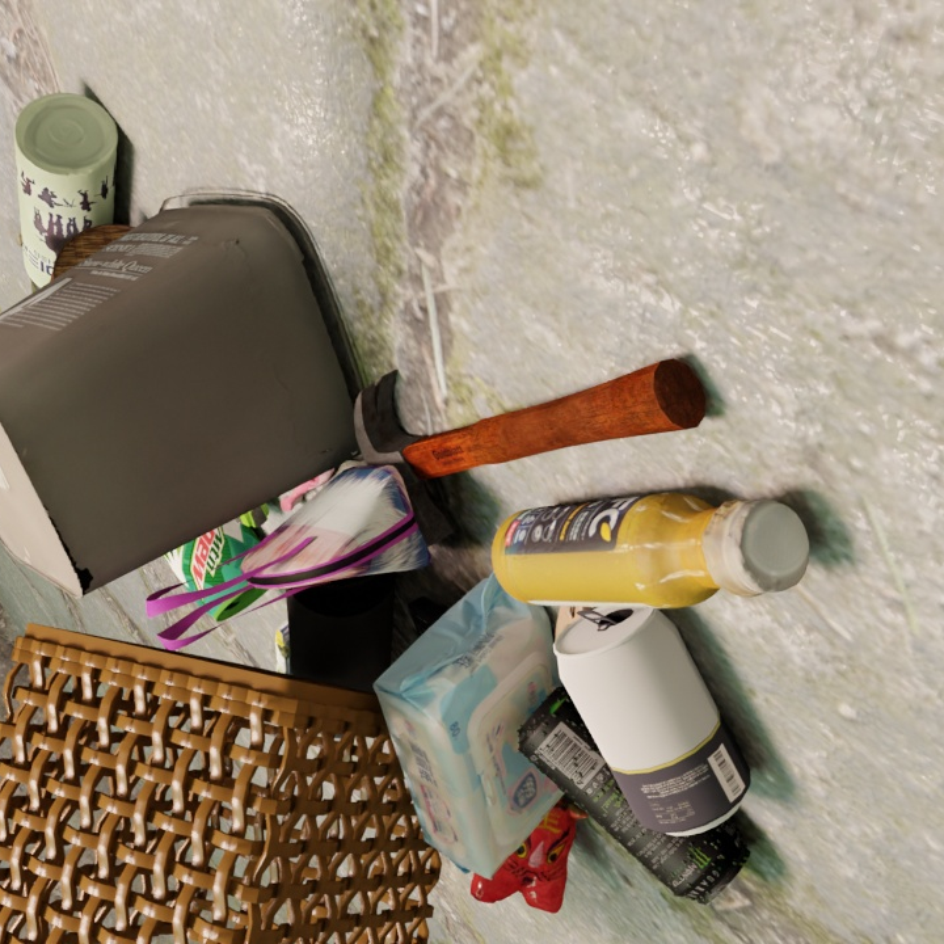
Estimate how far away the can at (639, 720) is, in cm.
63.0
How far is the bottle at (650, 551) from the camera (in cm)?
57.4
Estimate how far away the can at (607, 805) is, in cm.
69.3
